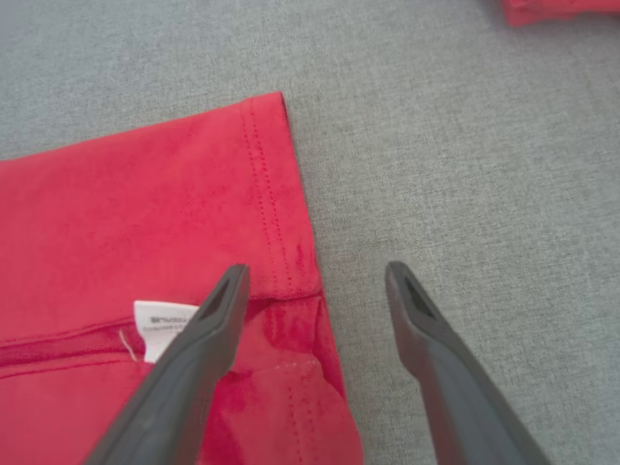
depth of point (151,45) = 19.2 cm
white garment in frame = no
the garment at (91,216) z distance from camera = 15.0 cm
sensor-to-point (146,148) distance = 15.9 cm
